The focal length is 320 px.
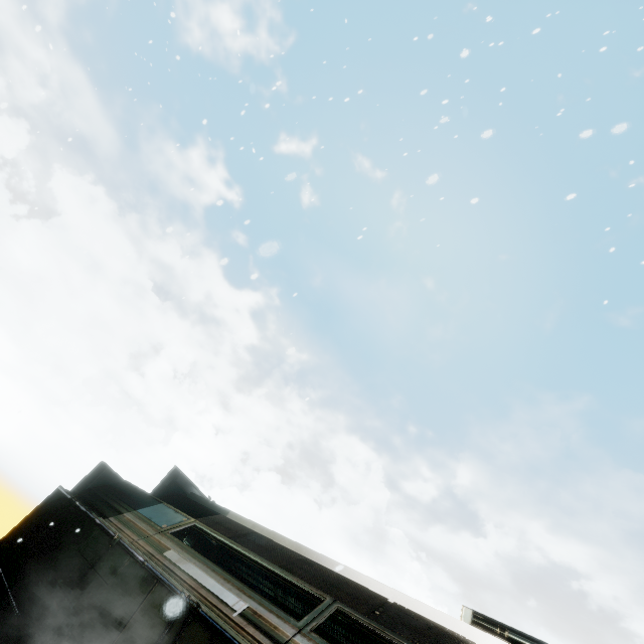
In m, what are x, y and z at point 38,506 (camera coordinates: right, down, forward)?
(-6.57, 4.28, 7.46)

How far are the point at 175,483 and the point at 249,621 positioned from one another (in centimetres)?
704

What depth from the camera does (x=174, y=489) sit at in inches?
392

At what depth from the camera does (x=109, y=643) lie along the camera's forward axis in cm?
414

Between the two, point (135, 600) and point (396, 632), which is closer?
point (135, 600)

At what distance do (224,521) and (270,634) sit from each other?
501cm

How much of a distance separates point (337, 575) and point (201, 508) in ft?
15.0

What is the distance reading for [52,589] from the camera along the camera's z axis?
5.27 m

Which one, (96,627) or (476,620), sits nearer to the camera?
(96,627)

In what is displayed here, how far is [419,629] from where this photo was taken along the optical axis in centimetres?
500

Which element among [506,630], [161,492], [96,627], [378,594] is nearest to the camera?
[96,627]

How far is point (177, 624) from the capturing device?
157 inches

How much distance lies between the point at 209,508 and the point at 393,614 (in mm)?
5845

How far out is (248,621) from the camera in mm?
4074

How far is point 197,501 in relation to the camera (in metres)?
9.88

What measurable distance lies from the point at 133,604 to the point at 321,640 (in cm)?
268

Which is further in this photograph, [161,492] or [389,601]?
[161,492]

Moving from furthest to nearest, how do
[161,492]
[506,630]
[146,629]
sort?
[161,492] > [506,630] > [146,629]

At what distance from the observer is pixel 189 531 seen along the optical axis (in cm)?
977

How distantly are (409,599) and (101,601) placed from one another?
5.00 m

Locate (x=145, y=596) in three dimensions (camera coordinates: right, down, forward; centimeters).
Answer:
(-246, 382, 448)

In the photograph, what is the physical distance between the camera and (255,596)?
4.54 m

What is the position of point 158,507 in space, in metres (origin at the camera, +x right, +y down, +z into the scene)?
(-3.70, 4.20, 7.29)
